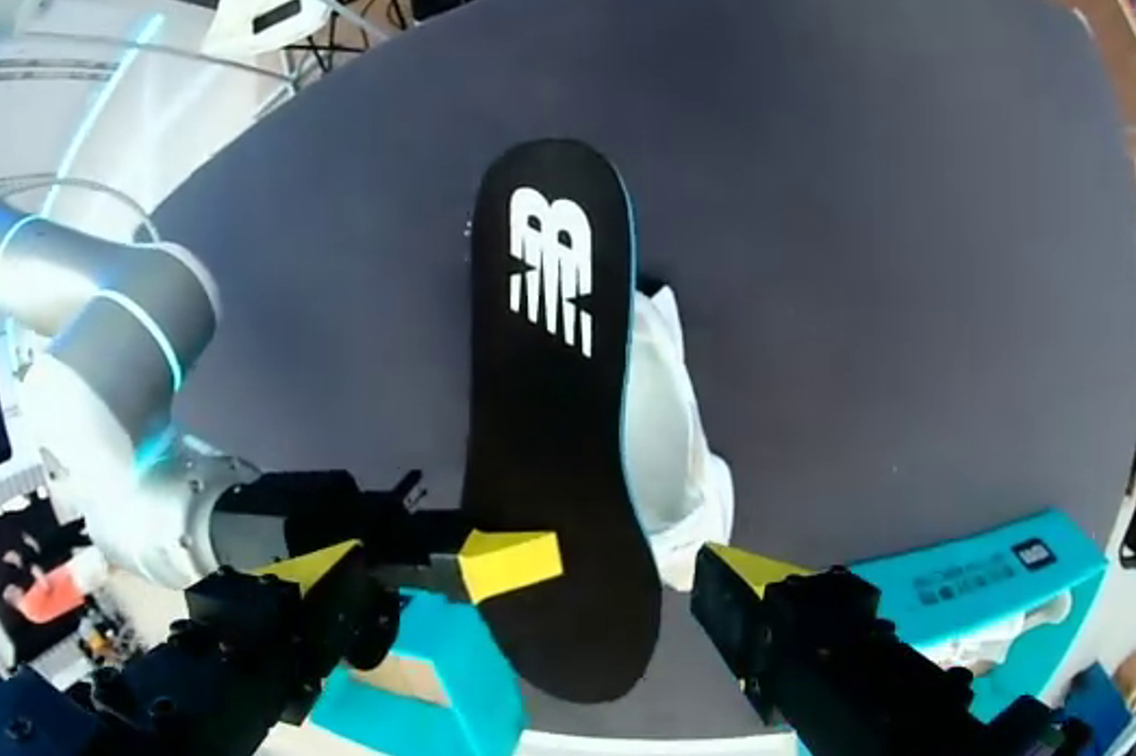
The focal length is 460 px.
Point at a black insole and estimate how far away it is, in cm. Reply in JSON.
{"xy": [550, 224], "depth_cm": 15.4}
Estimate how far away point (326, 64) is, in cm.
124.3
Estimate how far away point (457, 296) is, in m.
0.442
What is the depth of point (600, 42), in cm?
33.9
